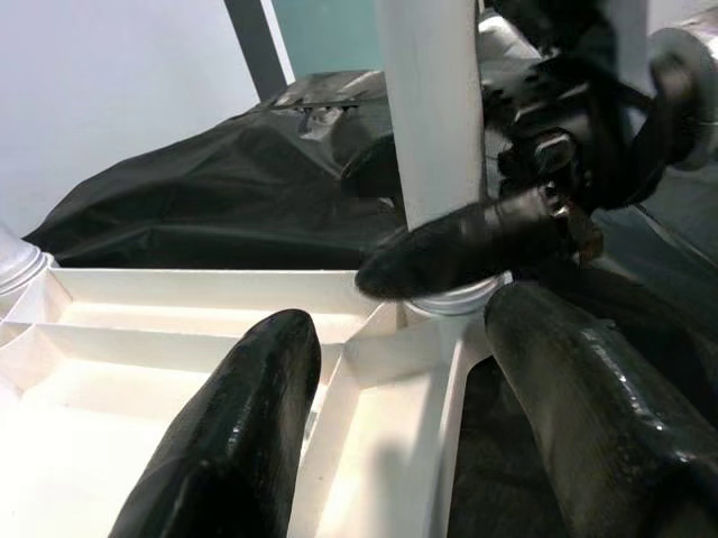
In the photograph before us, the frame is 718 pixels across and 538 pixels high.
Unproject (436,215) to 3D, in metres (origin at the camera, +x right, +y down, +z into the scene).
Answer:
(0.028, -0.020, 0.173)

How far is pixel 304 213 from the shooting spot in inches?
13.60

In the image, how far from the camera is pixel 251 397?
0.217ft

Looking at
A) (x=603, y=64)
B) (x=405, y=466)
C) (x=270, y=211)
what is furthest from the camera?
(x=270, y=211)

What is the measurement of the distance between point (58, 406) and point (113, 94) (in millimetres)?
464

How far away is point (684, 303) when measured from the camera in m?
0.226

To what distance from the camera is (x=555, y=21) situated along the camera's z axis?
147 millimetres

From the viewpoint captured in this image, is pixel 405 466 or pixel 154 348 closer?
pixel 405 466

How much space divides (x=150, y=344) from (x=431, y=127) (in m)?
0.207

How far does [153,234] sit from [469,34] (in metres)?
0.309

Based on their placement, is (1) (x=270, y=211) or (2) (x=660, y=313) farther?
(1) (x=270, y=211)

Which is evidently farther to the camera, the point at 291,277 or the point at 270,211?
the point at 270,211

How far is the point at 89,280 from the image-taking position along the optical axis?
321 millimetres

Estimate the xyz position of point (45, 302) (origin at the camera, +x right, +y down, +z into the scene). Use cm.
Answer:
(-23.1, 2.4, 32.7)

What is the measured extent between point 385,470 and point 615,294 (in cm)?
15.0

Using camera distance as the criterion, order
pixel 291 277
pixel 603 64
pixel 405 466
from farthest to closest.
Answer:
pixel 291 277 → pixel 405 466 → pixel 603 64

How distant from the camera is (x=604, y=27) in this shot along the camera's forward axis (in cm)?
13.9

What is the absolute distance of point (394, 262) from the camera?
0.525 ft

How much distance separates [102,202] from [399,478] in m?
0.385

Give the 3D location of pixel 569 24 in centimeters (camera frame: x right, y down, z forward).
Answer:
(6.6, -7.9, 14.5)

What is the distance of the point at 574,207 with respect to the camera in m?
0.150

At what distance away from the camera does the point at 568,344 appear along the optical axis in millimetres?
71

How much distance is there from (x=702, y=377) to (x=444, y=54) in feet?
0.578
